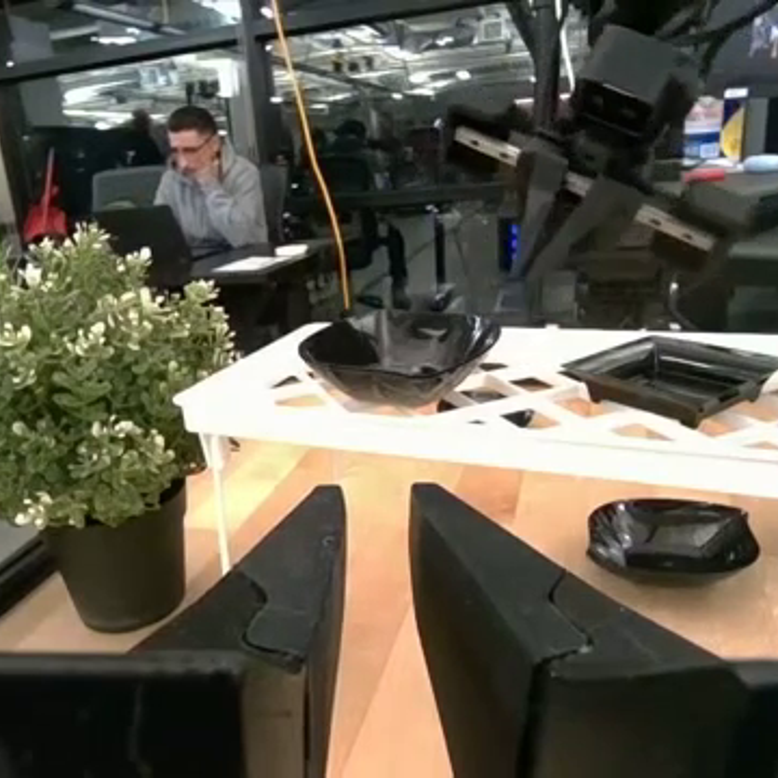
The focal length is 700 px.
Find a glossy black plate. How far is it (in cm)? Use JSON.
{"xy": [671, 541], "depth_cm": 38.8}
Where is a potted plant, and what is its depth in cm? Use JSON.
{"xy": [42, 439], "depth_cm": 31.1}
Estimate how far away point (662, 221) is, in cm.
41.9
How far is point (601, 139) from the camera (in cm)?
41.5
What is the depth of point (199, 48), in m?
3.704
